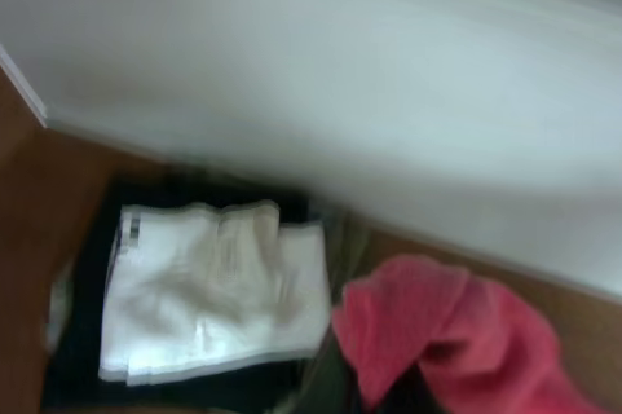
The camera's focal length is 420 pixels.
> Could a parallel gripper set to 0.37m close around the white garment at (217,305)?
yep
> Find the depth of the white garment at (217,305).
0.432m
